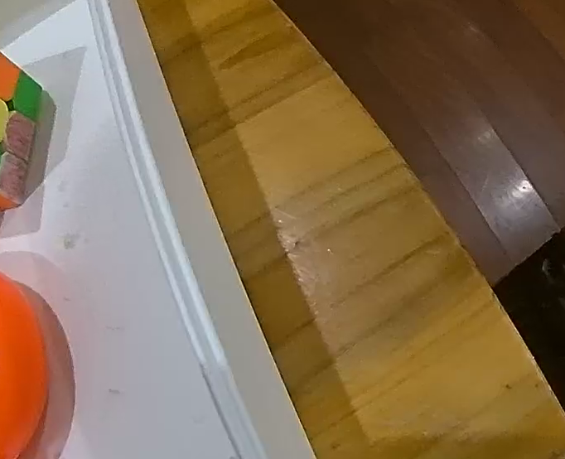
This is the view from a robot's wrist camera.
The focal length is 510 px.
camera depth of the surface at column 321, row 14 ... 1012 mm
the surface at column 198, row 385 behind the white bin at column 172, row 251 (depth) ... 75 mm
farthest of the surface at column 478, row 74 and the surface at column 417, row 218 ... the surface at column 478, row 74
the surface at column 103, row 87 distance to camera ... 199 mm
